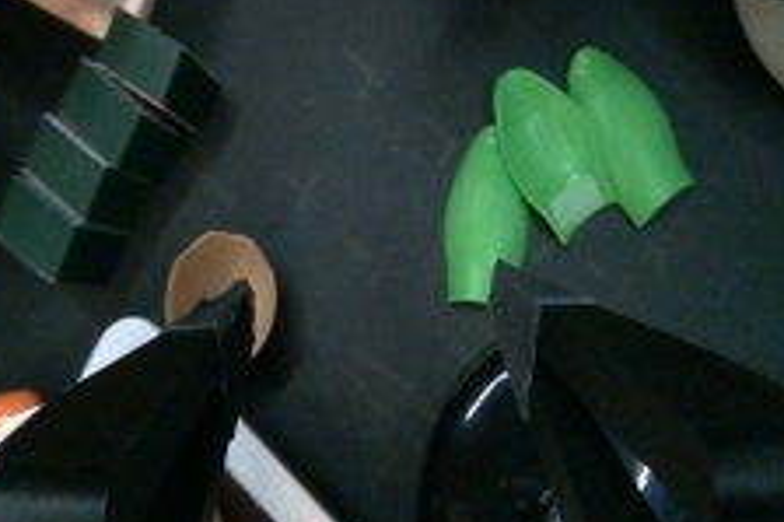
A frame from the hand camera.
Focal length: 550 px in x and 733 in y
measured depth of the green pods	21cm
width across the green pods	3cm
